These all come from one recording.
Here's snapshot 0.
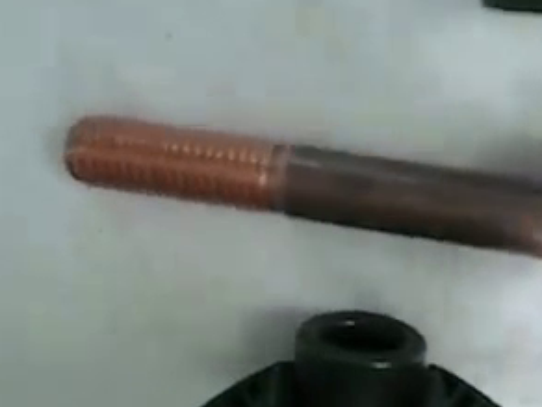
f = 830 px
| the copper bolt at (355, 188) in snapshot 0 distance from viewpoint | 12.4 cm |
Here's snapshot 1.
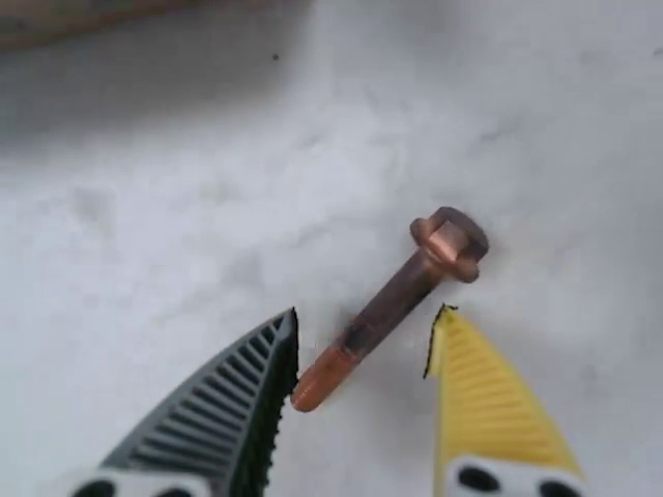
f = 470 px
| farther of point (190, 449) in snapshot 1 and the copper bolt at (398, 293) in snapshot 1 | The copper bolt at (398, 293) in snapshot 1 |
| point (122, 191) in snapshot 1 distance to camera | 13.5 cm |
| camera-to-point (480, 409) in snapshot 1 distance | 9.3 cm |
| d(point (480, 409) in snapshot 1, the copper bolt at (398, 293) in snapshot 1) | 3.8 cm |
